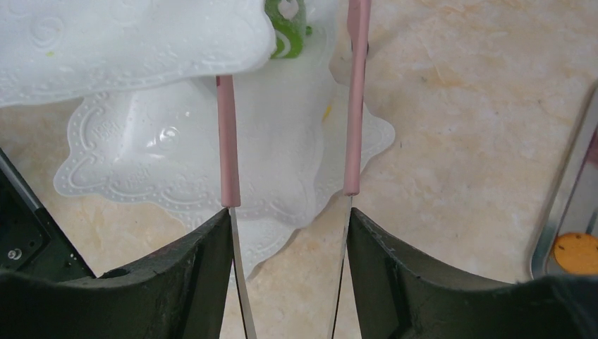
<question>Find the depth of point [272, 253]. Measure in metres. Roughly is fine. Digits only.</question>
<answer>0.32</answer>
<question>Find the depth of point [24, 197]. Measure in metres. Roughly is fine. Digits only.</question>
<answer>0.39</answer>
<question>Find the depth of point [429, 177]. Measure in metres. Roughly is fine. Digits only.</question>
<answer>0.33</answer>
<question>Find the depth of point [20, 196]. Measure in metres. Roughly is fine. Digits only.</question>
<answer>0.39</answer>
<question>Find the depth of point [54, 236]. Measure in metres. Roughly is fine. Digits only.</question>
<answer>0.38</answer>
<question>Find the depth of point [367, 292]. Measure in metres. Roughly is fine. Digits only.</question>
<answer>0.11</answer>
